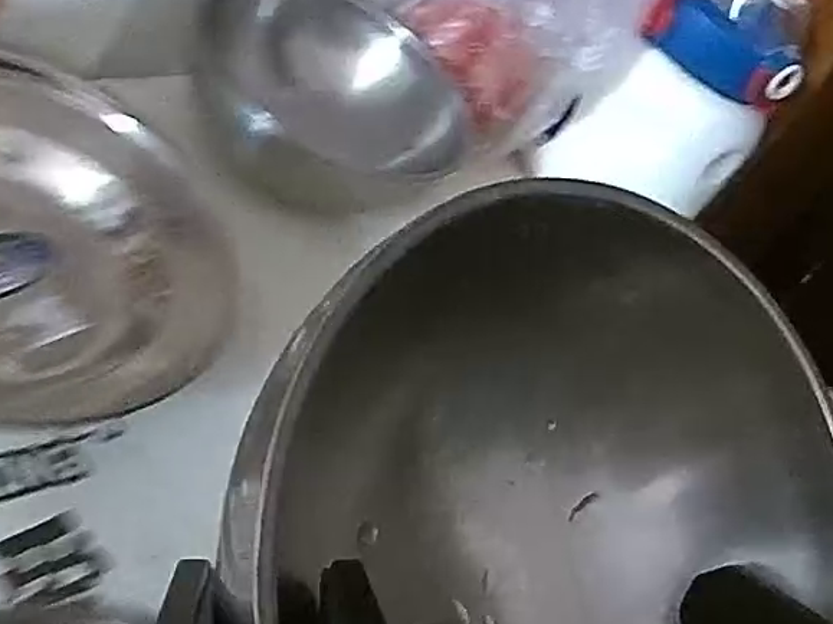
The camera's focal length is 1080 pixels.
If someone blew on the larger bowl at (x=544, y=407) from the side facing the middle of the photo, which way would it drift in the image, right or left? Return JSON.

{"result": "right"}

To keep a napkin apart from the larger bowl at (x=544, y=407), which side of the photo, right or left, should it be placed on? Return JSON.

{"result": "left"}

